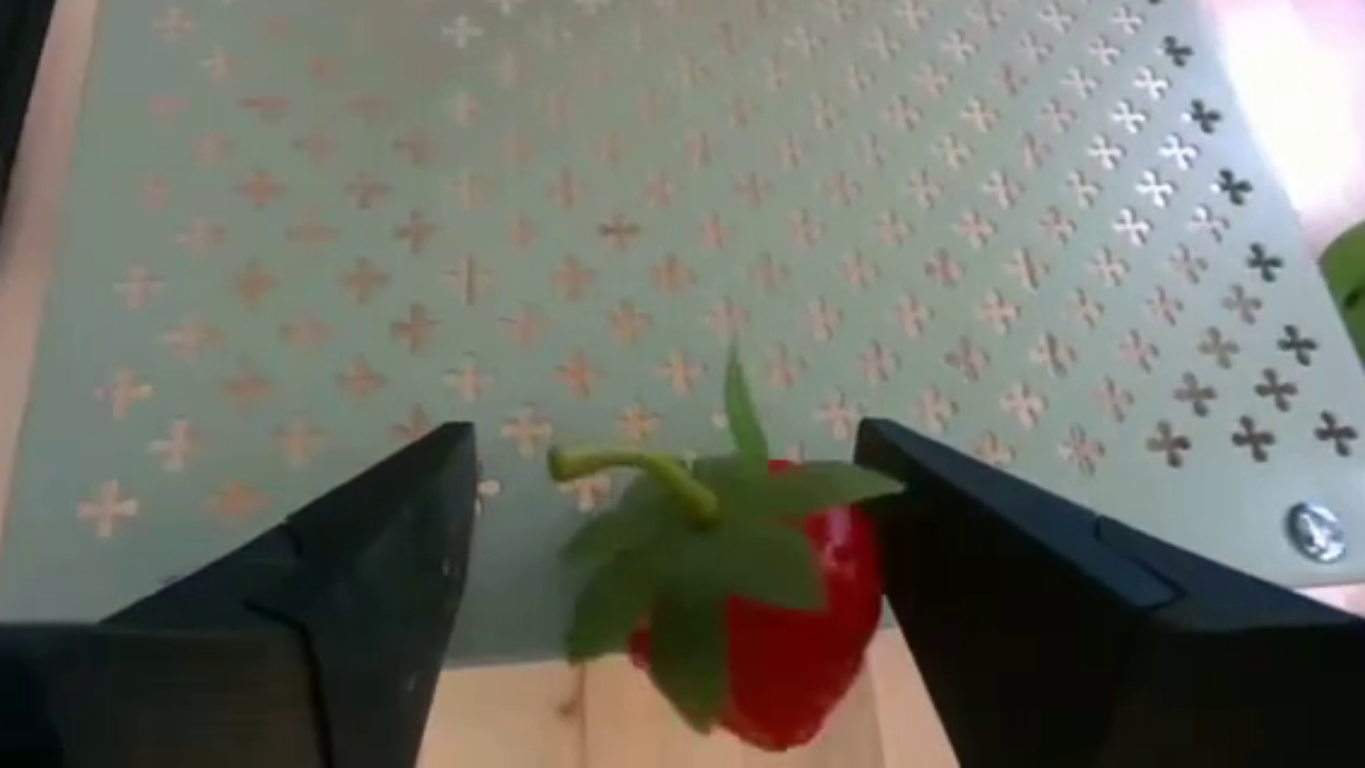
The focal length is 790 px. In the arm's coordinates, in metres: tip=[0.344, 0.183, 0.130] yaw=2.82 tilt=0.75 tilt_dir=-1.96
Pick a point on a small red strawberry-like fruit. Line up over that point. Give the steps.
Small red strawberry-like fruit: pixel (771, 605)
Where the gripper would land: (684, 463)
Error right in the picture ≈ 0.005 m
Error up in the picture ≈ -0.019 m
Picture right, in the arm's axes = (cos(yaw), sin(yaw)) = (cos(2.82), sin(2.82)) = (-0.949, 0.316)
Picture up, in the arm's axes = (-sin(yaw), cos(yaw)) = (-0.316, -0.949)
Move = error right × picture right + error up × picture up = 0.005 × (-0.949, 0.316) + (-0.019) × (-0.316, -0.949) = (0.001, 0.020) m
New position = tip + move = (0.344, 0.183) + (0.001, 0.020) = (0.345, 0.203) m
Length of the move = √(0.001² + 0.020²) = 0.02002 m
Lined up already (within 0.02 m)? 0.02002 ≥ 0.02, so no
